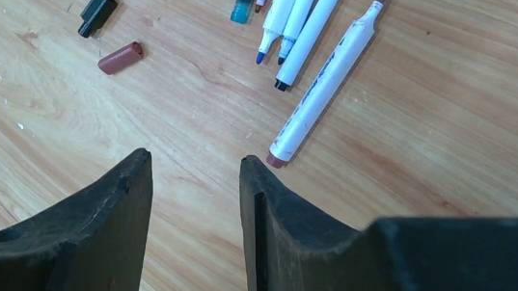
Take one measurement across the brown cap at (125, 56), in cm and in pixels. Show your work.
Physical span ≈ 3.2 cm
Edge pixels: (101, 69), (141, 48)
Apparent span = √((141 − 101)² + (69 − 48)²) = 45 px
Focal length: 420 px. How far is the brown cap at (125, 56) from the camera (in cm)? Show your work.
Distance = focal length × physical span / apparent span = 420 × 3.2 / 45 = 29.9 cm
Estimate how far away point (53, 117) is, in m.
0.317
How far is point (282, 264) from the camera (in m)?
0.066
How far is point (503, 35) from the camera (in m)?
0.199
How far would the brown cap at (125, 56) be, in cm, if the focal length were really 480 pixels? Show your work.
Distance = focal length × physical span / apparent span = 480 × 3.2 / 45 = 34.1 cm
